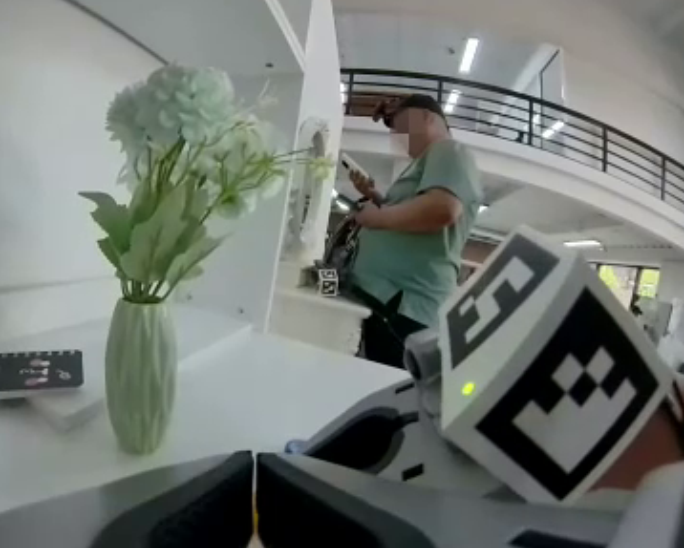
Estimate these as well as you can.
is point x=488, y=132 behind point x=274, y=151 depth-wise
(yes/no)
yes
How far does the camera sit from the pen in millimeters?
not in this picture
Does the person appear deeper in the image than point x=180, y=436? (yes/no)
yes
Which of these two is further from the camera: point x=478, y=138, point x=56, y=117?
point x=478, y=138
